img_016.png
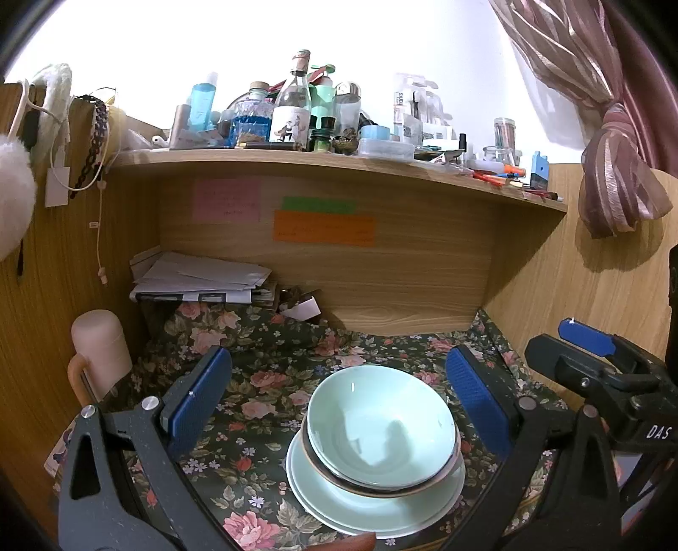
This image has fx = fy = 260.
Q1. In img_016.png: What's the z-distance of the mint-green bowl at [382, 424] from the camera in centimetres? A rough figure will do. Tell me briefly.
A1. 25 centimetres, roughly.

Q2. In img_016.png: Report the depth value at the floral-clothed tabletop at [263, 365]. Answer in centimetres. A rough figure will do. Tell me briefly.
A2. 42 centimetres.

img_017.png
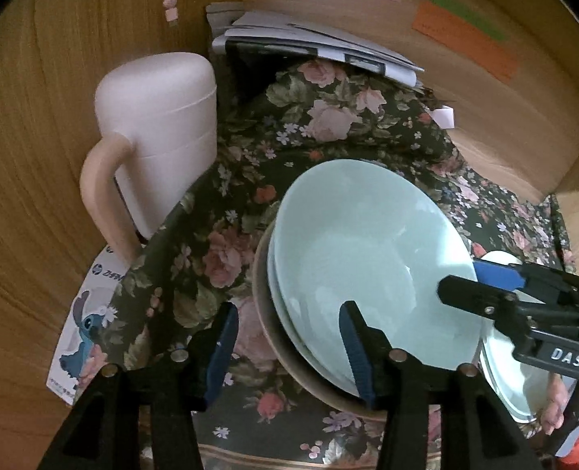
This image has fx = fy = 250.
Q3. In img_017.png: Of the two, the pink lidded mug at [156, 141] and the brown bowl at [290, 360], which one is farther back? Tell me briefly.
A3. The pink lidded mug is the more distant one.

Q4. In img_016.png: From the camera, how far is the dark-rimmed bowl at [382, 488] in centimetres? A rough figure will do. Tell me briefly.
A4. 15 centimetres, roughly.

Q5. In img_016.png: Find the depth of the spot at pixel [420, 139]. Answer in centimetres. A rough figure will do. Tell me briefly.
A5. 42 centimetres from the camera.

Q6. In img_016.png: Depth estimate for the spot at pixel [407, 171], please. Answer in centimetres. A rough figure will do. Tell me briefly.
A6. I'd estimate 29 centimetres.

